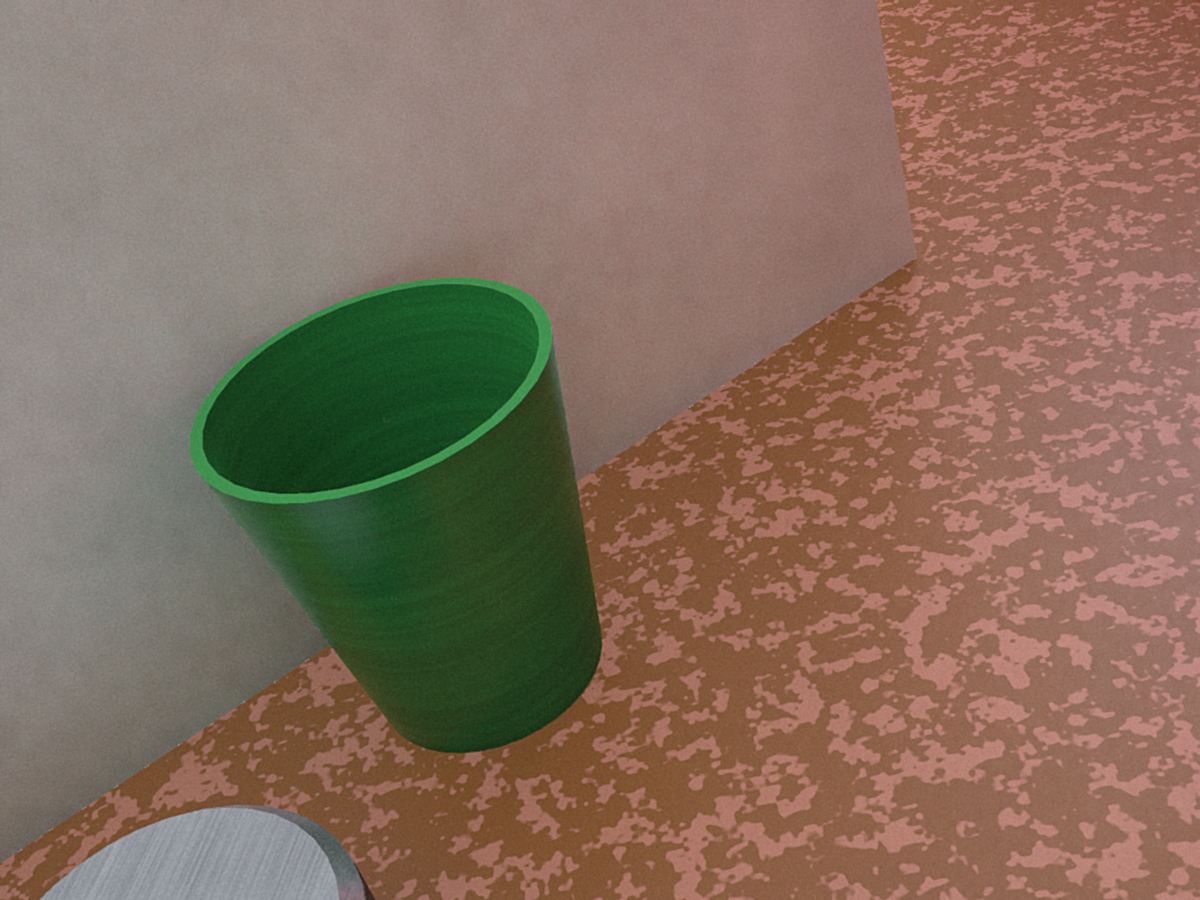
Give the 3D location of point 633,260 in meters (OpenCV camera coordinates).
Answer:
(0.010, -0.054, 0.423)

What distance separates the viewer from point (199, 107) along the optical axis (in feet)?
1.099

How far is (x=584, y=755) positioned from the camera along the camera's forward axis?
352 millimetres

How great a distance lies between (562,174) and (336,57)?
0.074m

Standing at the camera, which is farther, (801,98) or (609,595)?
(801,98)

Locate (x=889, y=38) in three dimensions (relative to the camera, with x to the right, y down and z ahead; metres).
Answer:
(0.125, -0.178, 0.638)

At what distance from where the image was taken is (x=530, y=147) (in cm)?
38.9

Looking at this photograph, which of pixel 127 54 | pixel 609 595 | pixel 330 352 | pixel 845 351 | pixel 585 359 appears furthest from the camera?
pixel 845 351

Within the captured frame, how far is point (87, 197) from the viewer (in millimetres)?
328

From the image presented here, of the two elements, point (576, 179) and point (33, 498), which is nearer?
point (33, 498)

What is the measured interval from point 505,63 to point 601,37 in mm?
30

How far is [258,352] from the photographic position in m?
0.359

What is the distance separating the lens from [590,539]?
41.7cm

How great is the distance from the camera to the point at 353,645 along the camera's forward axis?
34.0 cm

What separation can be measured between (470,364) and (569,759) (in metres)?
0.100

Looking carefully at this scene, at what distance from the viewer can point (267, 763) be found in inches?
14.91

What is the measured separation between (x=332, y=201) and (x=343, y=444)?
6.1 cm

